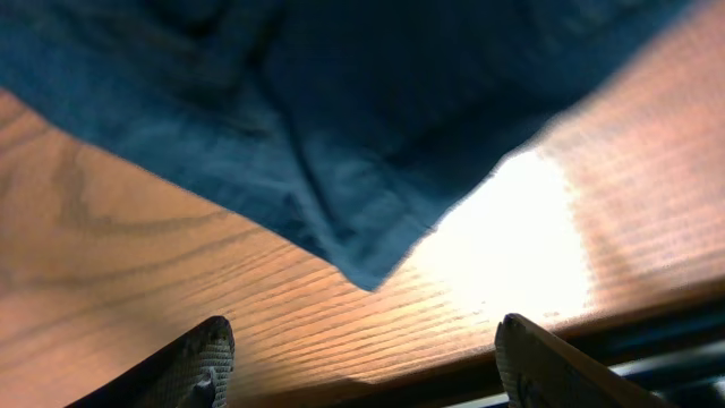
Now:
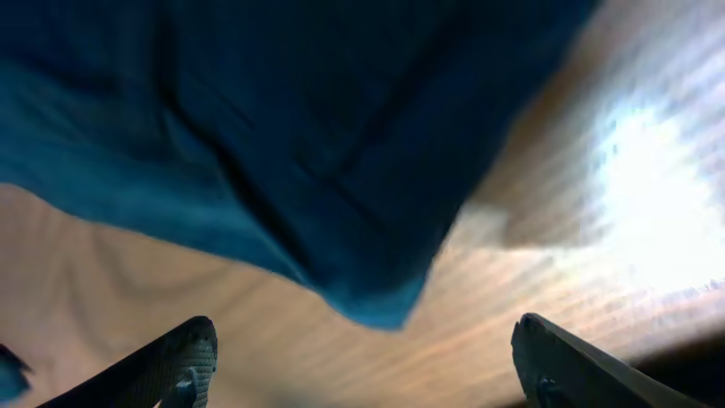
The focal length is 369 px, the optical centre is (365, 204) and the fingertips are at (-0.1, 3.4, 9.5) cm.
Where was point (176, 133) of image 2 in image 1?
[249, 92]
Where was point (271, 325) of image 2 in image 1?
[231, 277]
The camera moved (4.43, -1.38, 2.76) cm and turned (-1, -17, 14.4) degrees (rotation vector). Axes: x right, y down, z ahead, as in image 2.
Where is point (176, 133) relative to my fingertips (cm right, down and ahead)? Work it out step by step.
Match in image 1: (249, 92)
Lens distortion: small
With the camera's turn undone = (249, 92) rotated by (1, 17, -14.4) degrees = (337, 109)
Disparity in x = 337 - 176 = 161 px
Pixels from centre = 337 - 365 = -28 px
Depth = (focal length · move right - pixels from centre · move ahead) / disparity = (369 · 4.43 - (-28) · 2.76) / 161 = (1634.67 - (-77.28)) / 161 = 1711.95 / 161 = 10.6 cm
Right of the camera = (x - centre x) · depth / focal length = (176 - 365) · 10.6 / 369 = -5.4 cm
Down from the camera = (y - centre y) · depth / focal length = (133 - 204) · 10.6 / 369 = -2.0 cm
Offset = (right, down, depth) - fingertips = (-5.4, -2.0, 10.6) - (-0.1, 3.4, 9.5) = (-5.3, -5.4, 1.1) cm
Between the fingers? no
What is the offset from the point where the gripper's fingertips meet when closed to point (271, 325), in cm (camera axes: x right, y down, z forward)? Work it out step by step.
Match in image 1: (231, 277)
Lens distortion: small
With the camera's turn undone = (231, 277) rotated by (1, 17, -14.4) degrees = (365, 283)
Disparity in x = 365 - 271 = 94 px
Pixels from centre = 365 - 365 = 0 px
Depth = (focal length · move right - pixels from centre · move ahead) / disparity = (369 · 4.43 - 0 · 2.76) / 94 = (1634.67 - 0) / 94 = 1634.67 / 94 = 17.4 cm
Right of the camera = (x - centre x) · depth / focal length = (271 - 365) · 17.4 / 369 = -4.4 cm
Down from the camera = (y - centre y) · depth / focal length = (325 - 204) · 17.4 / 369 = 5.7 cm
Offset = (right, down, depth) - fingertips = (-4.4, 5.7, 17.4) - (-0.1, 3.4, 9.5) = (-4.3, 2.3, 7.9) cm
Between the fingers? no
